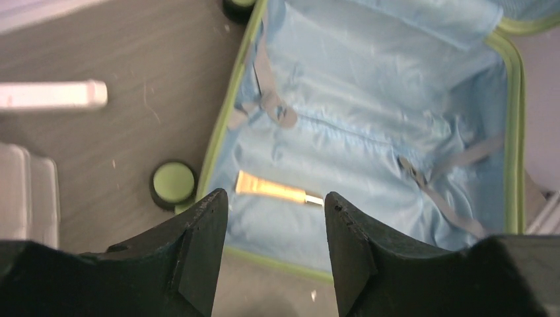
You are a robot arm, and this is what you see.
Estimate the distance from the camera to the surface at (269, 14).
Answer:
Roughly 41.3 cm
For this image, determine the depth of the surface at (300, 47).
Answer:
Roughly 45.6 cm
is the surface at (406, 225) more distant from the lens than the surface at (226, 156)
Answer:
Yes
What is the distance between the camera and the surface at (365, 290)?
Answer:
Roughly 7.7 cm
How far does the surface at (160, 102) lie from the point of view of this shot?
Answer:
Roughly 39.0 cm
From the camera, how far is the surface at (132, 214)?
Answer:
Roughly 35.4 cm
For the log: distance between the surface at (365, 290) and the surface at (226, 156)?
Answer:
Roughly 32.1 cm
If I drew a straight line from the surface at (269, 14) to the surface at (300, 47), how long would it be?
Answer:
Roughly 7.2 cm
